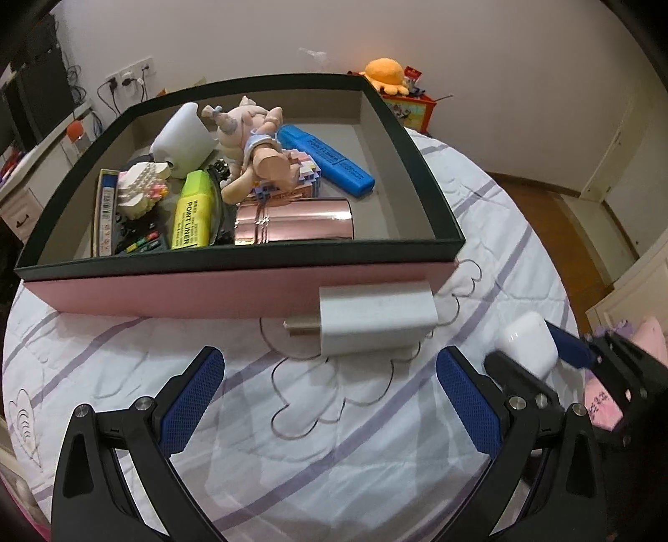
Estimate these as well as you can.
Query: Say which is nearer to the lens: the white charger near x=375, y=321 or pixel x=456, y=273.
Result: The white charger near x=375, y=321, by the look of it.
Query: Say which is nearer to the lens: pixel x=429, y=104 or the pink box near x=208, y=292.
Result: The pink box near x=208, y=292, by the look of it.
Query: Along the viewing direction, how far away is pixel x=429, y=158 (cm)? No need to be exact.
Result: Around 22 cm.
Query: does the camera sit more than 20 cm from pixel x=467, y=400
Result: No.
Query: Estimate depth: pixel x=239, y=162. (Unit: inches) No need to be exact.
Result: Estimated at 6 in.
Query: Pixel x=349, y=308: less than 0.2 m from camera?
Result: Yes.
